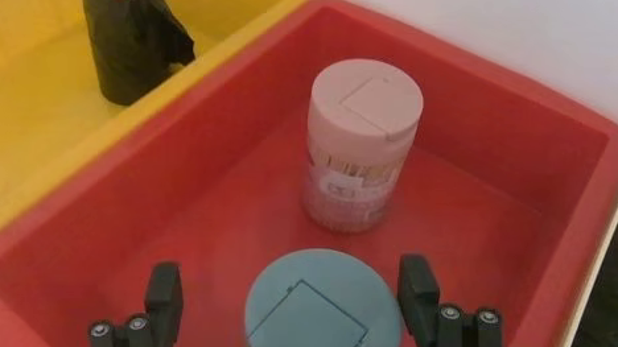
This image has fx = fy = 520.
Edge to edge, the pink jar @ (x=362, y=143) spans 4 cm.
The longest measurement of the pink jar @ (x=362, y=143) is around 9 cm.
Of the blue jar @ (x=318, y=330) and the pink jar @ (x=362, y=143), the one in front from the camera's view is the blue jar.
